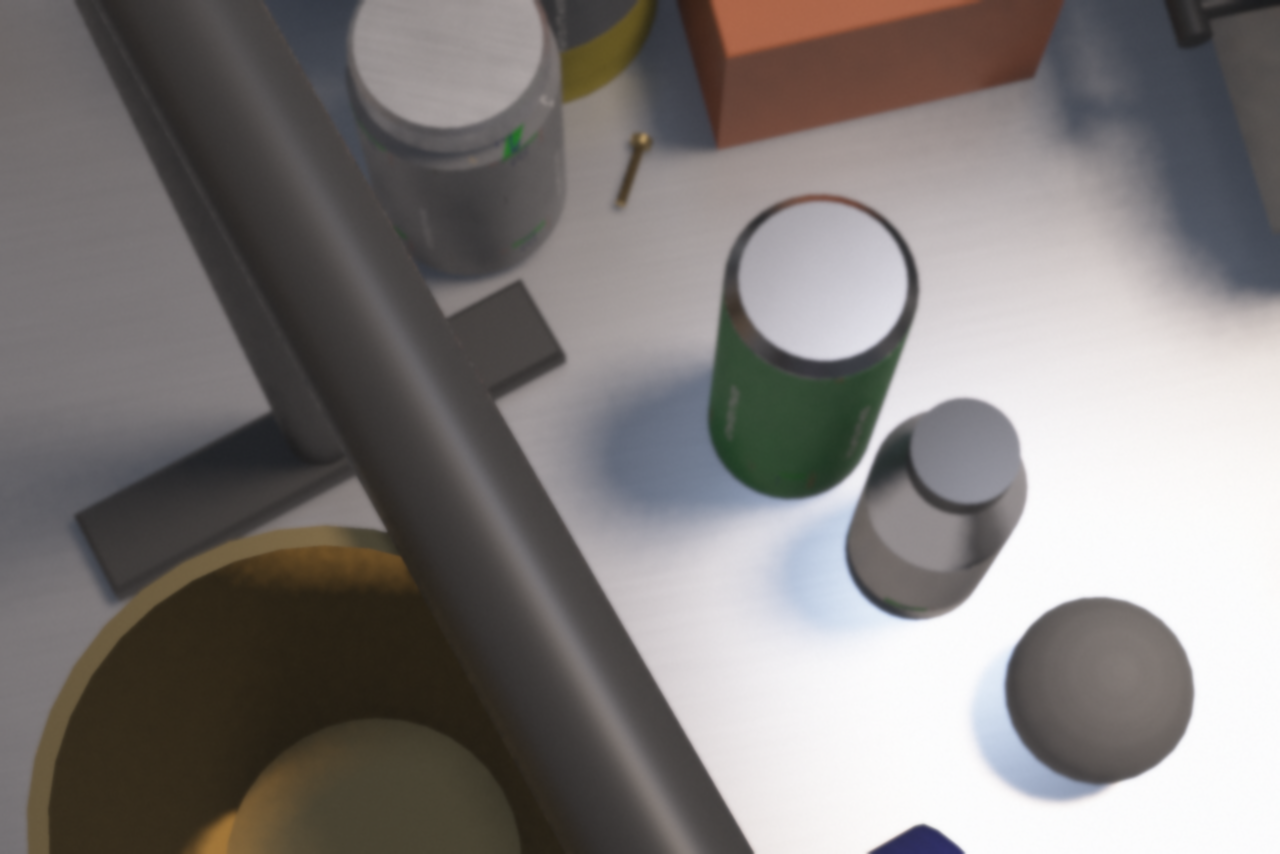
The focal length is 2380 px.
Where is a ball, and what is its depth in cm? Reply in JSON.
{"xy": [1100, 689], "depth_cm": 68.5}
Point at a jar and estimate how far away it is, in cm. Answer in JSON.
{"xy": [460, 126], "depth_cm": 67.1}
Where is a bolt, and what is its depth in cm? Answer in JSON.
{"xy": [634, 162], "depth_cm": 78.6}
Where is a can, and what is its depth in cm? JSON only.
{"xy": [808, 343], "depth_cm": 63.2}
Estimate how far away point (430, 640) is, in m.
0.370
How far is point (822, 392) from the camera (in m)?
0.645
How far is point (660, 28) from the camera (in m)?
0.805
